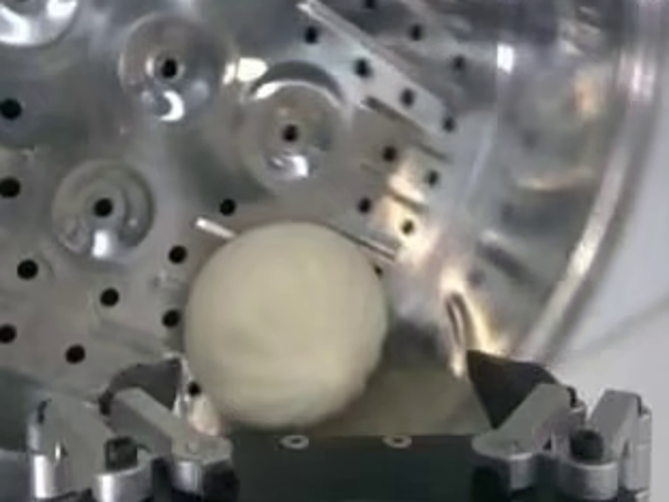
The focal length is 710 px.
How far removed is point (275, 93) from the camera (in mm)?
249

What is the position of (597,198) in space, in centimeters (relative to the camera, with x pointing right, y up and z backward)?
(9.3, 1.9, -25.6)

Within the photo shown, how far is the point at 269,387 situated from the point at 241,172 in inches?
2.96

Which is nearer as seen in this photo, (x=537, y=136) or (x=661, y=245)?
(x=537, y=136)

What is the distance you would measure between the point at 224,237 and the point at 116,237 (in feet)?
0.125

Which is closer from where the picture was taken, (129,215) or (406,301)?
(129,215)

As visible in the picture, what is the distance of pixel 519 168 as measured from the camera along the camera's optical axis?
0.282m

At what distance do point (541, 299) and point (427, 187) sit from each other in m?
0.063

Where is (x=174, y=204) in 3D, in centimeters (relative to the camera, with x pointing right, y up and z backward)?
(-5.6, 1.6, -24.2)

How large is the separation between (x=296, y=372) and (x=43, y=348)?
0.086 m

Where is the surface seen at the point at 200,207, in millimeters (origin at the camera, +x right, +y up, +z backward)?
(-48, 16, -247)

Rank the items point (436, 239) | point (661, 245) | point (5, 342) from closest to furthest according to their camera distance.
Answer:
point (5, 342), point (436, 239), point (661, 245)

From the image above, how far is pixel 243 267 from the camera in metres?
0.231

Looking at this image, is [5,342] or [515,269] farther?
[515,269]

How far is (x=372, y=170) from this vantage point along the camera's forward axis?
0.278 meters

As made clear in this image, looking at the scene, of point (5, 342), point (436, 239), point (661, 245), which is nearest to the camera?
point (5, 342)

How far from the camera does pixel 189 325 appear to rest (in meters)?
0.240

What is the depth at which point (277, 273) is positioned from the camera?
22.9 centimetres

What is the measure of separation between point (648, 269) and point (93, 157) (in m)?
0.526

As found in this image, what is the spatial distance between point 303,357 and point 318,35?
4.49 inches

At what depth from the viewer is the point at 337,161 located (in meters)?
0.268

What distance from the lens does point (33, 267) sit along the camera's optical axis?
0.761ft

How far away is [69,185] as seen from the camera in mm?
225
